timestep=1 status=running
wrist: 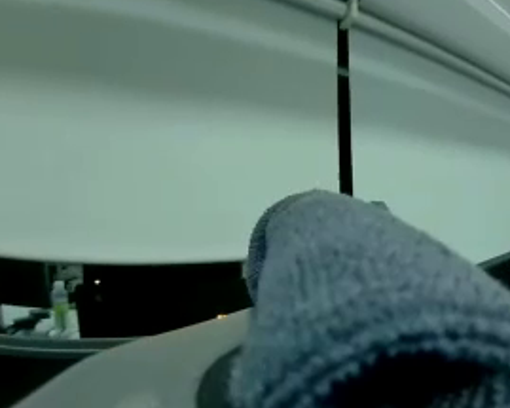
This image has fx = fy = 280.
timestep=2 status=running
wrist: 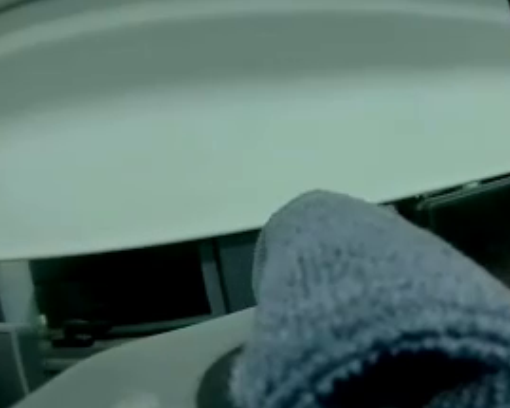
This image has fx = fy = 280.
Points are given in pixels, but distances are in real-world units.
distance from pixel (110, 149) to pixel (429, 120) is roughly 633 mm
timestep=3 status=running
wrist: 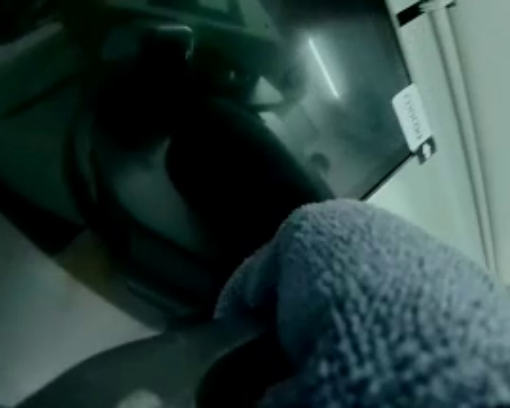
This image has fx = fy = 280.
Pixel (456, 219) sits 836 mm from the camera.
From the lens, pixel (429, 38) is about 519 mm away.
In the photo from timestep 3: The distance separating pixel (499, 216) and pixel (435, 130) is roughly 562 mm.
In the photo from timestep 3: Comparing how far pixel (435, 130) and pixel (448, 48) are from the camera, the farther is pixel (435, 130).
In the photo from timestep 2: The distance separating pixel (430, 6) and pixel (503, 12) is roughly 266 mm.
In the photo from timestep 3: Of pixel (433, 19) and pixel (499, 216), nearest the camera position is pixel (433, 19).
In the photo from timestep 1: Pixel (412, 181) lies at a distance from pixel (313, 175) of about 285 mm.
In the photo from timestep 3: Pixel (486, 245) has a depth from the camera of 983 mm.
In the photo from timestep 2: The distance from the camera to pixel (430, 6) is 488 mm.
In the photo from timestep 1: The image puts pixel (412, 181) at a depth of 649 mm.
